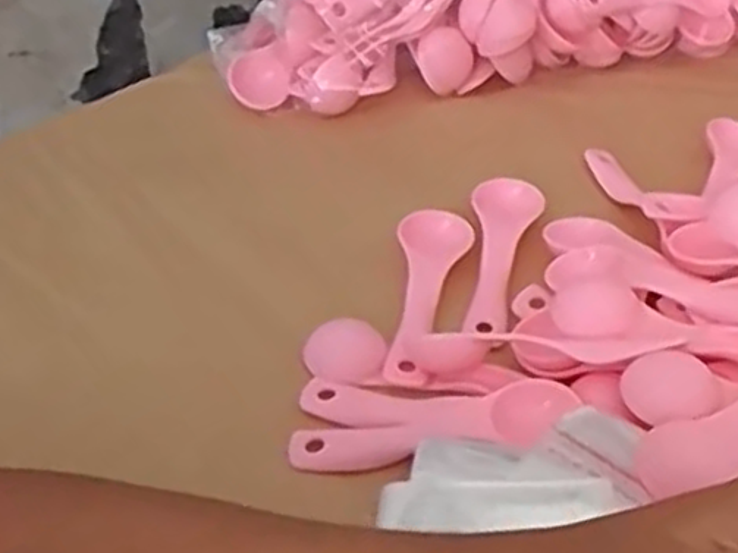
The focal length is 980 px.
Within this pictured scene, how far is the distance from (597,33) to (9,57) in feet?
2.325

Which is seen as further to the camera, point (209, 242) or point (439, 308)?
point (209, 242)

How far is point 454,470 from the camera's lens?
339 millimetres

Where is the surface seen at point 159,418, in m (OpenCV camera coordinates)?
(-0.104, 0.071, 0.496)

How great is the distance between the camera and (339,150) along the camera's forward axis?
0.572 metres

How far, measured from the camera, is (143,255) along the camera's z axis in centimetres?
50.6

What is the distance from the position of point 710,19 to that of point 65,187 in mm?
394

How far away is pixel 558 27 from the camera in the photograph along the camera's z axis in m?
0.571

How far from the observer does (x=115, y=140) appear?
0.552 metres

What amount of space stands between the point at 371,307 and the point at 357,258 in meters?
0.028

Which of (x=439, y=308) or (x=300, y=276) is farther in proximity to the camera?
(x=300, y=276)

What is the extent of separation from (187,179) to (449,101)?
160 millimetres

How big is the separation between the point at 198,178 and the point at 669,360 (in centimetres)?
28.9

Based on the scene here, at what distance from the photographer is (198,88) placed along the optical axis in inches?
22.77

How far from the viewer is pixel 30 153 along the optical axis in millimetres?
540

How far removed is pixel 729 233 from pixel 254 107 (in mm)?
286

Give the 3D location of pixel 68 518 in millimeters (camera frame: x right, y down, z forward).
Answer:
(-86, 70, 287)

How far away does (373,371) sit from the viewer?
0.412 metres

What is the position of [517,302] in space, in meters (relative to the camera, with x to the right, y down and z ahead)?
(0.068, 0.012, 0.441)

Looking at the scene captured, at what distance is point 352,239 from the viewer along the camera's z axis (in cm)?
54.3
